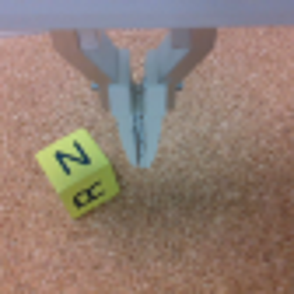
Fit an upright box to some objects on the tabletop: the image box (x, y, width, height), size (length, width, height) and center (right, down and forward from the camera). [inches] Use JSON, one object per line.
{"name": "yellow letter cube", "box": [35, 130, 84, 87], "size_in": [1.4, 1.4, 1.4], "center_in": [-1.6, 0.7, 9.1]}

